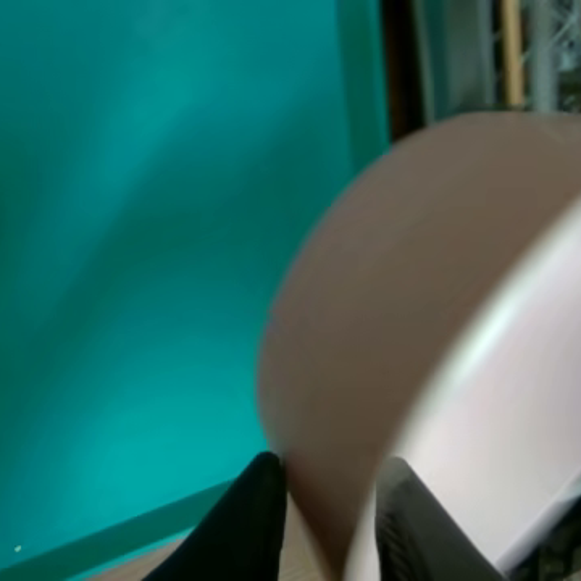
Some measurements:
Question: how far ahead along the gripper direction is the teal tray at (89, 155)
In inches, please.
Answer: I'd say 6.3 inches.

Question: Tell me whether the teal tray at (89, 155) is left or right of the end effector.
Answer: Pretty sure it's left.

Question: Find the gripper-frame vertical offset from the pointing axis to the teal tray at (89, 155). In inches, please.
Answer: It's 1.0 inches up in the gripper's frame.

